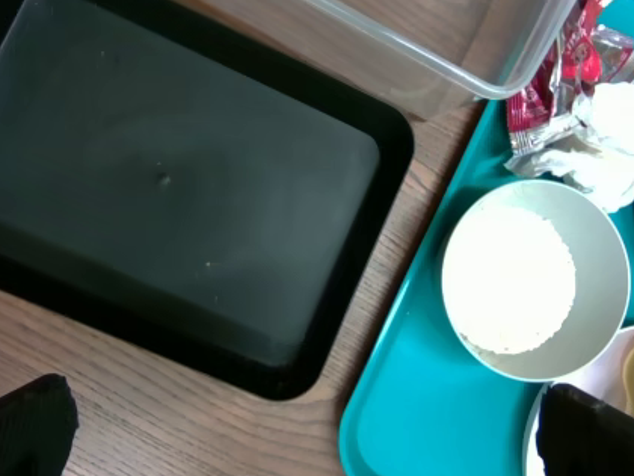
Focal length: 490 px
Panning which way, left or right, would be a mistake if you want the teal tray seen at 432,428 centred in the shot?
Left.
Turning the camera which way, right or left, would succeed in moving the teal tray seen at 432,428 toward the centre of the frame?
Right.
